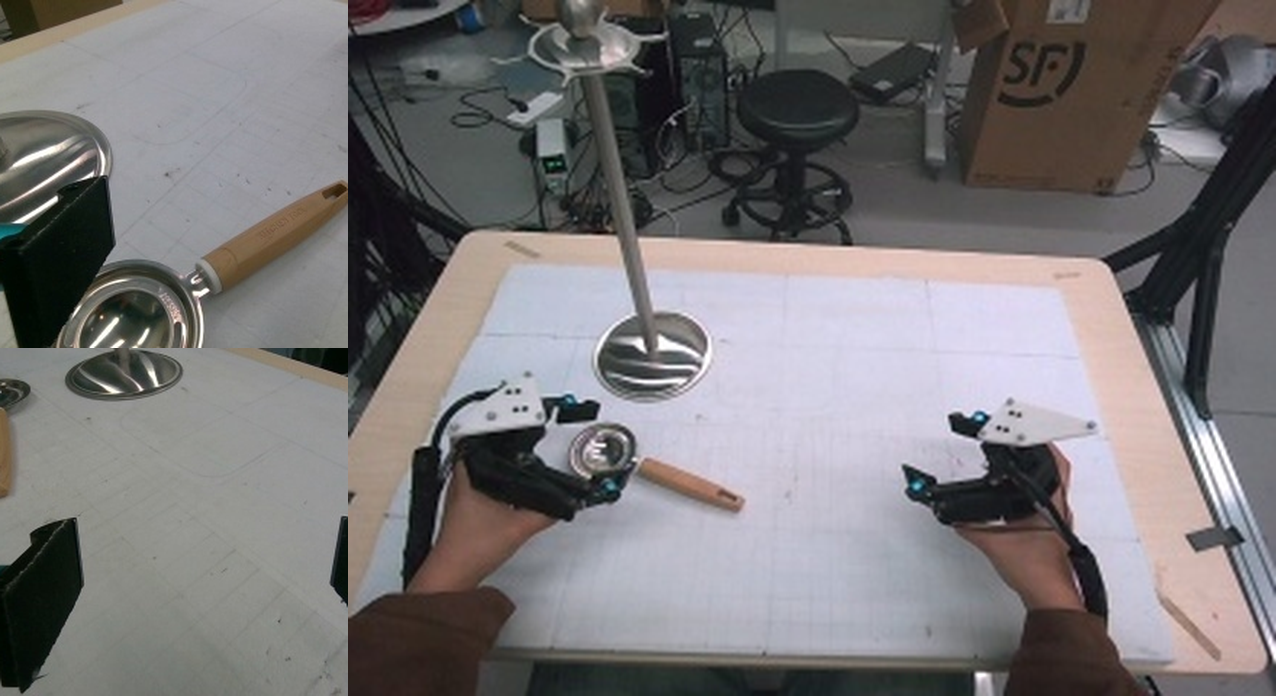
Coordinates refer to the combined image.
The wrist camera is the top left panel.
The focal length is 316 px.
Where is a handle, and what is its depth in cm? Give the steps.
Pixel: (279, 233)
Edges: (268, 218), (288, 249)
Size in pixels = sqrt((288 - 268)^2 + (249 - 218)^2) = 37 px
True size ≈ 2.1 cm
Distance = focal length * true size / size in pixels = 316 * 2.1 / 37 = 17.9 cm
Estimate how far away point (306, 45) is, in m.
0.41
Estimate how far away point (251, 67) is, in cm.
35.5
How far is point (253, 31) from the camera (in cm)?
43.2
